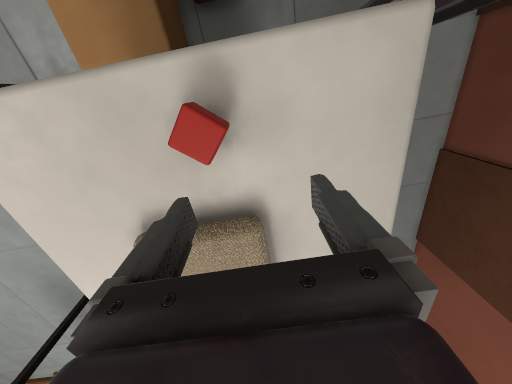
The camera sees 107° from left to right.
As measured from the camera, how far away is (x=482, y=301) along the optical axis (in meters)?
1.210

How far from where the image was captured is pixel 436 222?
1.428 meters

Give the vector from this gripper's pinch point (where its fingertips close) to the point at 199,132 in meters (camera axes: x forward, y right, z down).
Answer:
(0.070, -0.062, -0.077)

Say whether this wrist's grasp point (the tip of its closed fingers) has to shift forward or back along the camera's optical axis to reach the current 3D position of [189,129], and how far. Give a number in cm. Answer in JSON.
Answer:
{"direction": "forward", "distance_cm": 6.8}

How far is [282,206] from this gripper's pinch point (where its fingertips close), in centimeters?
20.9

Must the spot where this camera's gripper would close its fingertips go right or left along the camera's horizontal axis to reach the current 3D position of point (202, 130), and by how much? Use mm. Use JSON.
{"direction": "left", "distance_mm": 58}

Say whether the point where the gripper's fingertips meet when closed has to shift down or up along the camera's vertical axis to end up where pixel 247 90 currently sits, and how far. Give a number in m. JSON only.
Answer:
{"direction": "up", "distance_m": 0.148}

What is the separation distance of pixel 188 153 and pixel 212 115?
5.5 centimetres

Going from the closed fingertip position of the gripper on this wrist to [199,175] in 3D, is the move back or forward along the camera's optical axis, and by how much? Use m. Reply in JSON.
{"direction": "forward", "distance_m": 0.169}

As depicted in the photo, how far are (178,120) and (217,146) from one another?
0.167 feet

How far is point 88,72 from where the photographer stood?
0.254 m

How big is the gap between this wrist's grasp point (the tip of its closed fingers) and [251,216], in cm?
18.8

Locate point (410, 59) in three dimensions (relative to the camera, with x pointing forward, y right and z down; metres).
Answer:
(0.254, 0.205, -0.176)

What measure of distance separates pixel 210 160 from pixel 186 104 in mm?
67

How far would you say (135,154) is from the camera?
30.3 cm

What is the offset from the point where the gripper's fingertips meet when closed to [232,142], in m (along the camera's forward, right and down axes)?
(0.145, -0.033, -0.085)

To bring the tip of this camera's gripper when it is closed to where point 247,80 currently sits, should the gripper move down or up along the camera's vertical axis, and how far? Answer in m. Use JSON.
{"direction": "up", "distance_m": 0.159}

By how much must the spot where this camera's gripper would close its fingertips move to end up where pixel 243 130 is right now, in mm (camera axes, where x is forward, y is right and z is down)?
(137, -15, -101)

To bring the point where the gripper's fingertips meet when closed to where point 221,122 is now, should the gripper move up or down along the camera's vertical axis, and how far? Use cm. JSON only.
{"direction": "up", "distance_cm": 9.0}

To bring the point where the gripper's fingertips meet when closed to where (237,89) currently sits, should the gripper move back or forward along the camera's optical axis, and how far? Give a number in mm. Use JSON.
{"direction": "forward", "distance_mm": 112}
